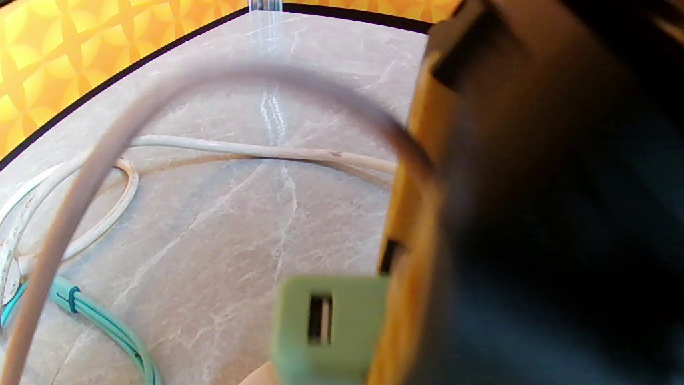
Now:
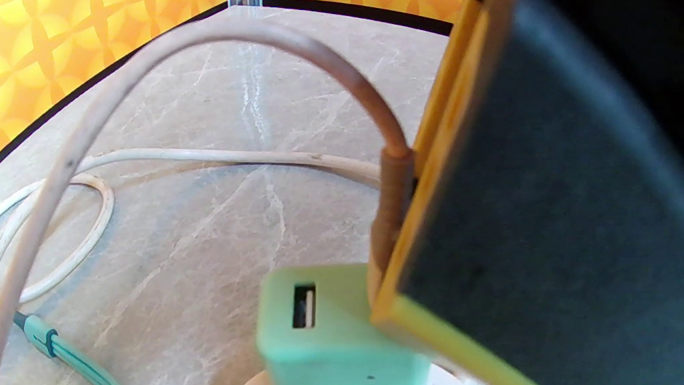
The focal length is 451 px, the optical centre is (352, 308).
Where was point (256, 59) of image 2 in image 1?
[275, 59]
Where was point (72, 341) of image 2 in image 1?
[94, 299]
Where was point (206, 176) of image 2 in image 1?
[225, 160]
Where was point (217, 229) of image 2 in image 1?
[234, 205]
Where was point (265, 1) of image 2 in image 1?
[285, 6]
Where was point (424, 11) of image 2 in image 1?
[436, 18]
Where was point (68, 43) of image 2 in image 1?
[96, 39]
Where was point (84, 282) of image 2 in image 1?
[107, 249]
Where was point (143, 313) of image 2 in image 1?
[162, 275]
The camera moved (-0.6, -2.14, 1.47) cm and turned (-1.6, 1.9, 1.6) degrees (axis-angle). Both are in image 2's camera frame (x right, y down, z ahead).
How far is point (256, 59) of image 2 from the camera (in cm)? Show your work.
Same point in image 1: (275, 59)
Lens distortion: too large to triangulate
Depth ≈ 33.9 cm
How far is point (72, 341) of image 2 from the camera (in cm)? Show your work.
Same point in image 1: (94, 299)
Lens distortion: too large to triangulate
Depth ≈ 17.8 cm
